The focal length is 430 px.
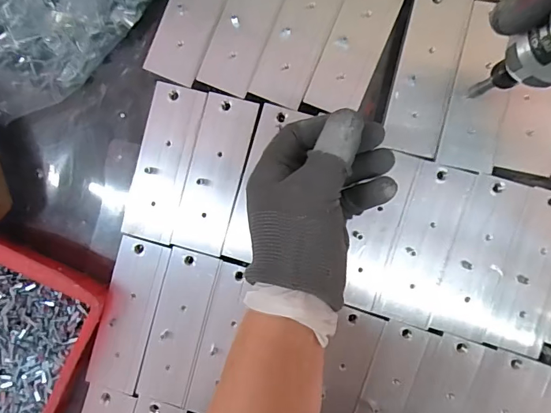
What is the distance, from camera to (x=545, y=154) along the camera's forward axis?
1.109ft

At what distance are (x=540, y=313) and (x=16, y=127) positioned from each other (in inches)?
17.69

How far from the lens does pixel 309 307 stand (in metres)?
0.246

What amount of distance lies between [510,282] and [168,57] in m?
0.314

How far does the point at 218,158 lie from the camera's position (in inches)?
13.23

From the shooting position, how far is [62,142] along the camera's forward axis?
360mm

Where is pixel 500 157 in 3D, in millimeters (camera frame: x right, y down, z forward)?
(170, -37, 339)

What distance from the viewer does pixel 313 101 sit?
0.334 metres

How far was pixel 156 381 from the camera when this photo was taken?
347 millimetres

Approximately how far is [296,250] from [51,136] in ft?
0.819

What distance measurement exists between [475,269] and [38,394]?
0.364m

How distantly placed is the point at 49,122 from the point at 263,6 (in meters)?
0.203

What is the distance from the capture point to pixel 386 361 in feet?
1.127

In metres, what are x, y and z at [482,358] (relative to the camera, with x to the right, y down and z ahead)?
(0.158, 0.117, 0.343)

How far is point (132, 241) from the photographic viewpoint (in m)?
0.339

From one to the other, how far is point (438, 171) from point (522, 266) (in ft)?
0.314

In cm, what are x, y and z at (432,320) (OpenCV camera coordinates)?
(12.1, 8.9, 34.3)

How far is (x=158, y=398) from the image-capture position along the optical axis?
346 millimetres
